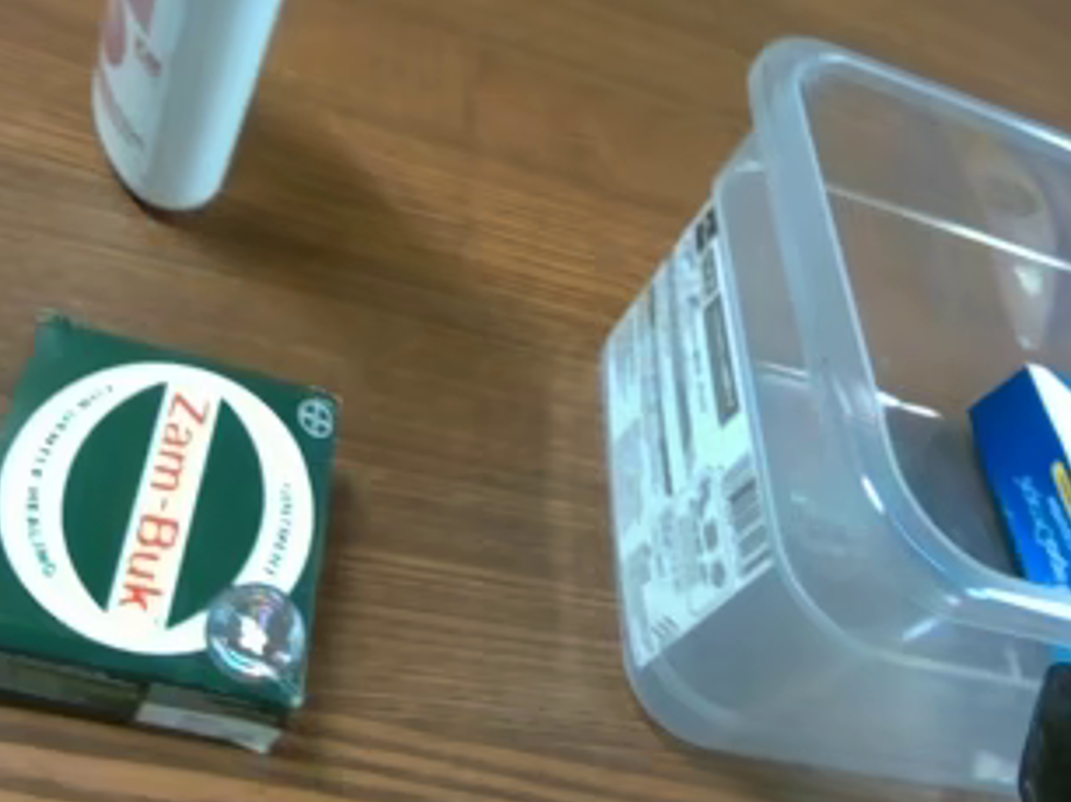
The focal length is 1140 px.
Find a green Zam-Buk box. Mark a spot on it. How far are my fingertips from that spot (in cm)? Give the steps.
Where the fingertips would meet: pixel (473, 718), depth ≈ 9.5 cm
Green Zam-Buk box: pixel (120, 611), depth ≈ 19.0 cm
Ahead = object depth − fingertip depth = 19.0 − 9.5 = 9.5 cm
Right of the fingertips ≈ -6.0 cm
Down from the fingertips ≈ 1.6 cm
Total distance = √(ahead² + right² + down²) = √(9.5² + (-6.0)² + 1.6²) = 11.3 cm
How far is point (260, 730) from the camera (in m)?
0.201
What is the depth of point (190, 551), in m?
0.200
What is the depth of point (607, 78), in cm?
38.5
